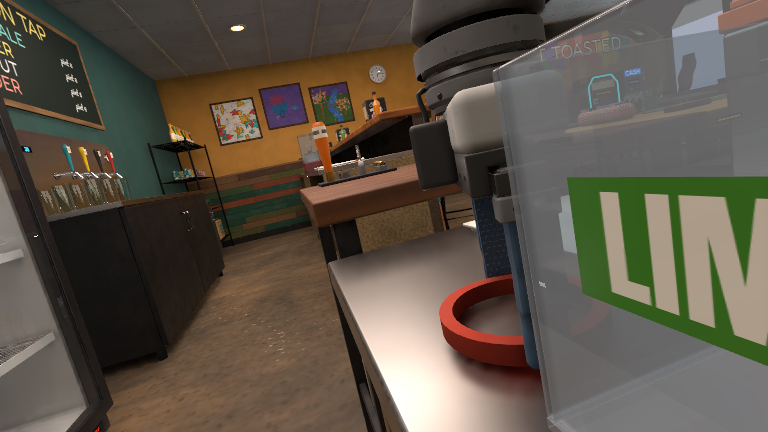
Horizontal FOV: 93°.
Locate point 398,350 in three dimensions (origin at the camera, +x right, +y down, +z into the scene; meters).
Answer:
(0.009, 0.084, 0.231)

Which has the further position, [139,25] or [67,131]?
[139,25]

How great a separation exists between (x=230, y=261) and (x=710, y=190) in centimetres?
491.8

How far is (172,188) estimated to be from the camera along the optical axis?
16.111 feet

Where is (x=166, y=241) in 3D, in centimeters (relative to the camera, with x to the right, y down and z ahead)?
(-142.7, 16.7, 241.9)

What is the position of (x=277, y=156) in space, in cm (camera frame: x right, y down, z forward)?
(-169.5, -94.7, 586.7)

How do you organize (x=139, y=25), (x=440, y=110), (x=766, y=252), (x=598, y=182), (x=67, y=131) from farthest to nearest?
(x=139, y=25) → (x=67, y=131) → (x=440, y=110) → (x=598, y=182) → (x=766, y=252)

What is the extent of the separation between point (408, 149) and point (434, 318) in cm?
197.9

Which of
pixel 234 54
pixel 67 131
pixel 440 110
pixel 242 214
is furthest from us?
pixel 242 214

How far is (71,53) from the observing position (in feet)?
10.180

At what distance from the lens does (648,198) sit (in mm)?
81

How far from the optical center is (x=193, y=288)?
8.908 ft

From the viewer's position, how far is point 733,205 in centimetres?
6.6

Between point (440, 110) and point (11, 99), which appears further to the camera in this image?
point (11, 99)

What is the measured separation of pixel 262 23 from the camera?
4224 millimetres

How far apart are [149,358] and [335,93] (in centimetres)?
479.1

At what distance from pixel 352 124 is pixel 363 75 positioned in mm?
821

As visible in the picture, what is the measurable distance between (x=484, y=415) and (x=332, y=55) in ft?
21.025

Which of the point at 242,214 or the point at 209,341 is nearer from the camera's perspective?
the point at 209,341

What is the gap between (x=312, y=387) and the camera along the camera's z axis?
1494mm

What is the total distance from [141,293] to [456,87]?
2.320 meters

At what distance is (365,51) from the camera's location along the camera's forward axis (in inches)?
238.05

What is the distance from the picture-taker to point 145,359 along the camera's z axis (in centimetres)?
213.5
